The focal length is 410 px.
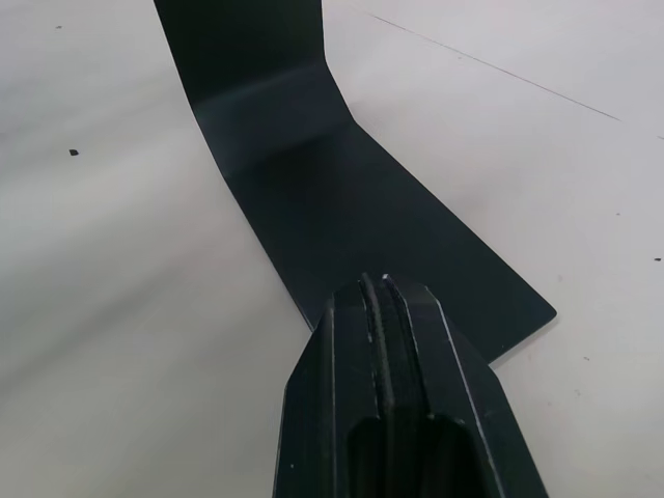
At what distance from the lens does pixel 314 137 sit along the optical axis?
0.492 feet

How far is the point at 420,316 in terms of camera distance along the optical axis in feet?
0.237

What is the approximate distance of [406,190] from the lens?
135mm

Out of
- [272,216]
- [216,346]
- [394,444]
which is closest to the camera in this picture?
[394,444]

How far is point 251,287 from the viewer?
4.44 inches

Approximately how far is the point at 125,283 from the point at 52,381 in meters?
0.029

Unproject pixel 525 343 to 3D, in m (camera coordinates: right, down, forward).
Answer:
(0.048, 0.024, 0.101)

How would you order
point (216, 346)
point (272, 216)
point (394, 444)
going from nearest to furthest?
point (394, 444)
point (216, 346)
point (272, 216)

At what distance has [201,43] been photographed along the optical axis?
122 mm

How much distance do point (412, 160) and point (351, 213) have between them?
1.30 inches

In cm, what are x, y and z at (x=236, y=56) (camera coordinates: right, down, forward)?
(-3.1, -6.1, 13.0)

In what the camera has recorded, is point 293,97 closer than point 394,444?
No

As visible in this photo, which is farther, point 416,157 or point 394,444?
point 416,157

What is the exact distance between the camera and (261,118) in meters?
0.143

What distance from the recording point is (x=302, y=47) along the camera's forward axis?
0.140 metres

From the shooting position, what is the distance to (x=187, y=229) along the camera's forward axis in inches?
4.98

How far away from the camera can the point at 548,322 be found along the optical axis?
0.340 feet

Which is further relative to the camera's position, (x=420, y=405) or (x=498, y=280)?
(x=498, y=280)

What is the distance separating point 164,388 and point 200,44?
98mm

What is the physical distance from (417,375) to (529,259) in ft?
0.231

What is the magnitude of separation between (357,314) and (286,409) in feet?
0.066

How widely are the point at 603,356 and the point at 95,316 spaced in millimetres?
129

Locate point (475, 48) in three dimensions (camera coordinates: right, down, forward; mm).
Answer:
(65, -92, 185)
